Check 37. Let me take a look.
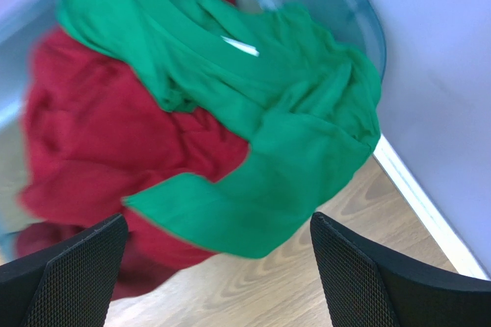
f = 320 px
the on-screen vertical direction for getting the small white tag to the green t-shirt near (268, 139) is down
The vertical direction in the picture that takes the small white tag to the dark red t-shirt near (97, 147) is down.
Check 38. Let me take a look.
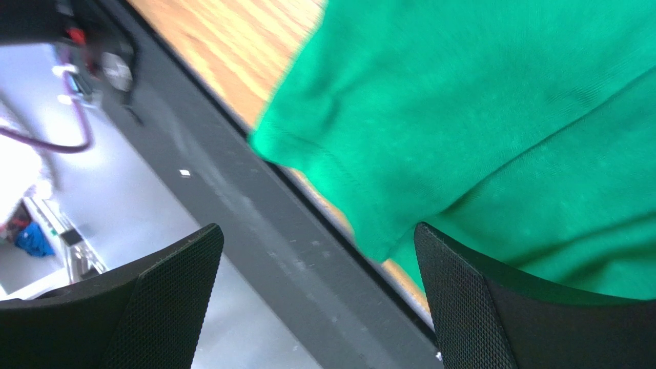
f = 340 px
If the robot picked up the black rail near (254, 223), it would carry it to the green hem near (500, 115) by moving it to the right in the frame.
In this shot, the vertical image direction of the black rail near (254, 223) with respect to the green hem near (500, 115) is down.
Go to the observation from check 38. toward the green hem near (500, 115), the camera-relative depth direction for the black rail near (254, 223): closer
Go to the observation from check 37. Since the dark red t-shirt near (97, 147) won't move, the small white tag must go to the left in the image to meet it.
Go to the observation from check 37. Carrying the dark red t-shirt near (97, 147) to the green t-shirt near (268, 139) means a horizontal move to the right in the frame.
